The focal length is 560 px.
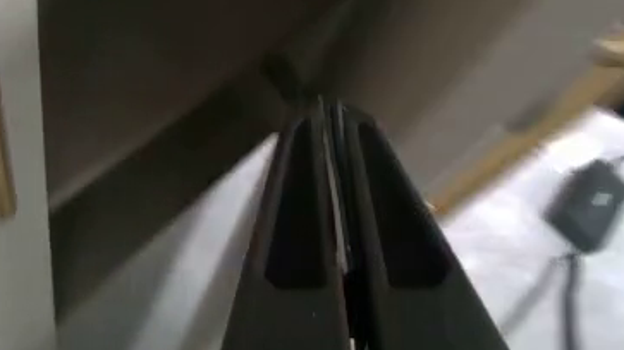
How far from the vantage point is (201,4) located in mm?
469

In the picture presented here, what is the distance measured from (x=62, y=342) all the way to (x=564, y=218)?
86.3 cm

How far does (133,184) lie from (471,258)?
1.928 ft

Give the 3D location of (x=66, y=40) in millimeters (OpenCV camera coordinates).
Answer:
(-182, -100, 402)

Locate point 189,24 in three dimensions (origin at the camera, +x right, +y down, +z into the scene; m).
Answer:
(-0.101, -0.124, 0.453)

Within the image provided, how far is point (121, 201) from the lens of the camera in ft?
2.127

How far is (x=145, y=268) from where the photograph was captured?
76.9cm

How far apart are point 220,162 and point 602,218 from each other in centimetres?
74.6

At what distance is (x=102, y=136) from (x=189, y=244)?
0.458m

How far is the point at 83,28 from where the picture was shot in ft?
1.355

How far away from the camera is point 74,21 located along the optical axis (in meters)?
0.413

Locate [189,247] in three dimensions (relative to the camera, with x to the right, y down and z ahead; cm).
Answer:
(-17.6, 10.4, 80.8)

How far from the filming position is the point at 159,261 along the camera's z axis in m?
0.779

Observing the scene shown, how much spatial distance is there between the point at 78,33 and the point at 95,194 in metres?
0.278

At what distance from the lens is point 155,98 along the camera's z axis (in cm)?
40.4

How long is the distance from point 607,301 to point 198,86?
90.3 centimetres

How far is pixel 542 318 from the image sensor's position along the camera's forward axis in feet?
3.188

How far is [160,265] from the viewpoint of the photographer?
2.547ft
